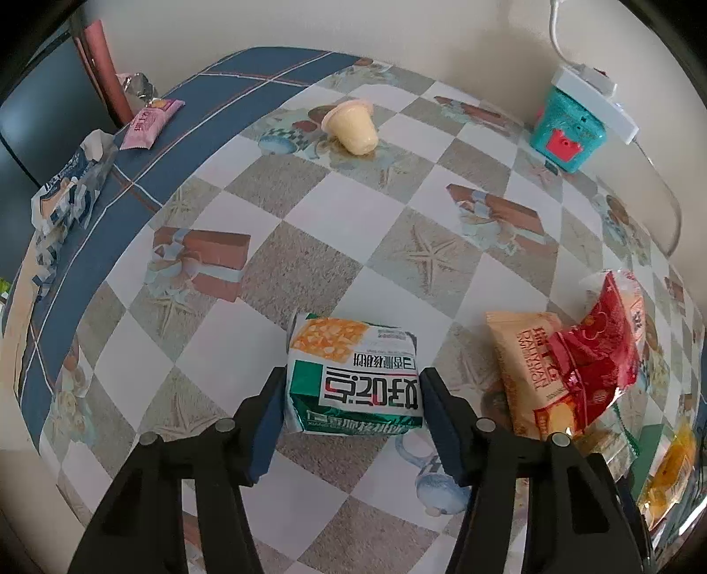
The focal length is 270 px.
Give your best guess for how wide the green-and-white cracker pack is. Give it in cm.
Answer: 5.6
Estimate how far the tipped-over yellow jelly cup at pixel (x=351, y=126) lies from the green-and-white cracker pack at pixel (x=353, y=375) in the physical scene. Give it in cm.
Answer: 18.4
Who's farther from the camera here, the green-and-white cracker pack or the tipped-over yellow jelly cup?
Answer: tipped-over yellow jelly cup
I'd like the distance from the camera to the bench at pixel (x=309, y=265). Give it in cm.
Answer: 17.0
